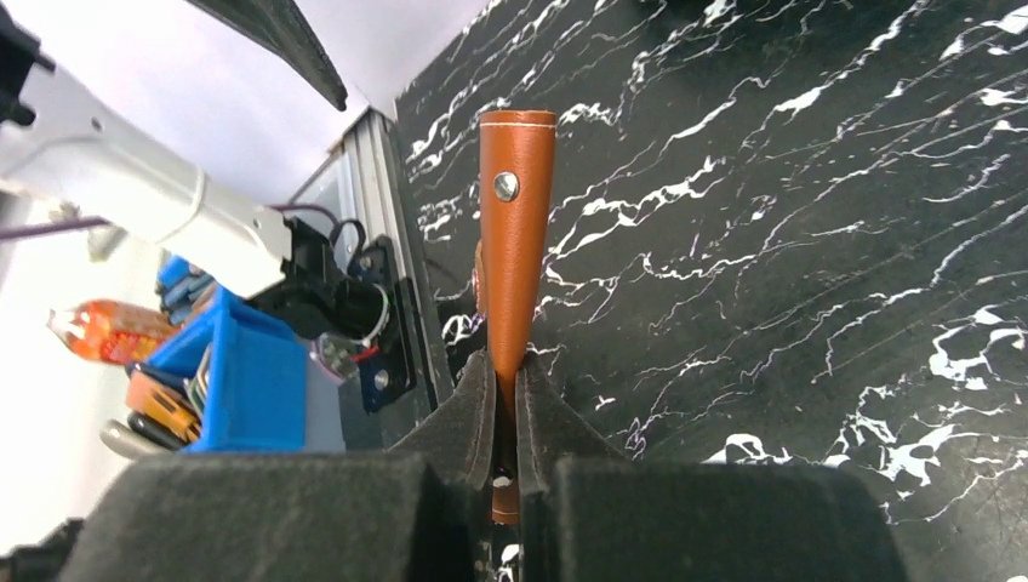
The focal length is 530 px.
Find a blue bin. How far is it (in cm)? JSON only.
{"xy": [255, 409], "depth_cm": 55.2}
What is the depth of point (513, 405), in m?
0.10
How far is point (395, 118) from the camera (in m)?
0.68
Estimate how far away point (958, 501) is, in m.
0.24
